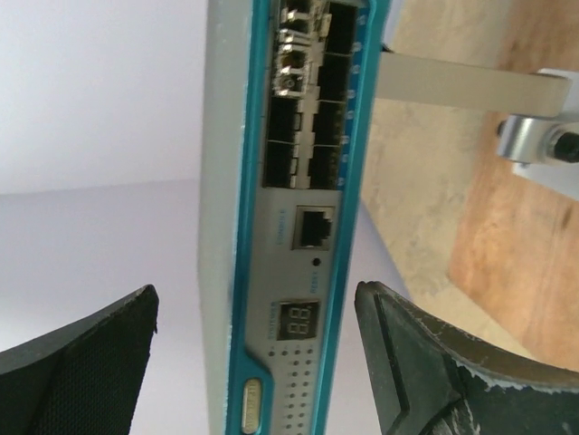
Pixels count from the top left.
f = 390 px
### Does pixel column 76, row 127 appear closer to the camera than pixel column 465, row 413 in this picture?
no

### At what distance from the camera does pixel column 332, row 327 appear? A rough figure will do.
That's 14 centimeters.

### How far is pixel column 423, row 179 from where the picture was taken? A rough figure will do.
Estimated at 56 centimeters.

### Depth of pixel column 533, row 195 from the viewer? A rough figure will do.
Estimated at 38 centimeters.

### Give me the direct distance from pixel column 83, row 79 to pixel column 533, row 195. A rough figure will do.
Roughly 60 centimeters.

### Say which is more distant from the camera: pixel column 83, row 79 or pixel column 531, row 271.
Farther: pixel column 83, row 79

